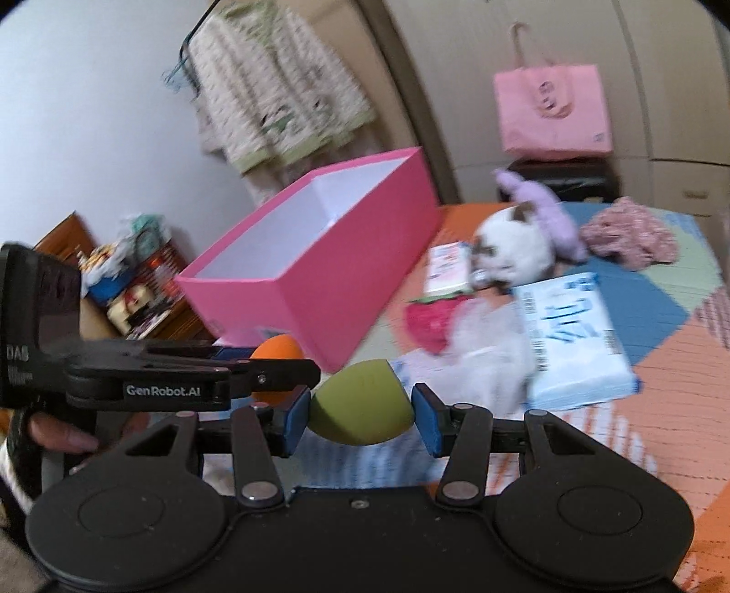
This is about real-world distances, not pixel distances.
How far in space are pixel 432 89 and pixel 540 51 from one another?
38.6 cm

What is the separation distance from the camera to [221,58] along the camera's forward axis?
765mm

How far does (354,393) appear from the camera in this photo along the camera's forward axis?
13.9 cm

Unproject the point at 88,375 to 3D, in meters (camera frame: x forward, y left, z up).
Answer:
(0.112, 0.118, -0.026)

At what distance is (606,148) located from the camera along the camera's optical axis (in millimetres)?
620

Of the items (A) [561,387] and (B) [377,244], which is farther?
(B) [377,244]

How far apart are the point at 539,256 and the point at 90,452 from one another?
0.360 meters

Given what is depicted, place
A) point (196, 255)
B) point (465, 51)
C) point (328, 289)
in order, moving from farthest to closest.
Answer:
point (196, 255), point (465, 51), point (328, 289)

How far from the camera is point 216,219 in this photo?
1.494 m

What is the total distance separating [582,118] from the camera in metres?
0.630

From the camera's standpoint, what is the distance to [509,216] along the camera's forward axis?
0.265 metres

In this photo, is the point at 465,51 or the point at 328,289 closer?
the point at 328,289

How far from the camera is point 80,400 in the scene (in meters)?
0.110

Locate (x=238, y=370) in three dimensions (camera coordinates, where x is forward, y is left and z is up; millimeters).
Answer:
(162, 60, -27)

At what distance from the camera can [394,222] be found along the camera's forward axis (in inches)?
14.18

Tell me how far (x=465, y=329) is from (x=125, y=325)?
1280mm

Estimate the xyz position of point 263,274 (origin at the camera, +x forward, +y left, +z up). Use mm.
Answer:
(471, 138, 60)

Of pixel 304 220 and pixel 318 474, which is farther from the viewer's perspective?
pixel 304 220

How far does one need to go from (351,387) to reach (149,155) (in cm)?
158.3

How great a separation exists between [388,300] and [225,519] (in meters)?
0.322

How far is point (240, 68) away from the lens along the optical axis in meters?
0.817

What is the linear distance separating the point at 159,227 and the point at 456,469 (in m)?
1.495

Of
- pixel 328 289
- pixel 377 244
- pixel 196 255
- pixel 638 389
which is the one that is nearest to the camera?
pixel 638 389
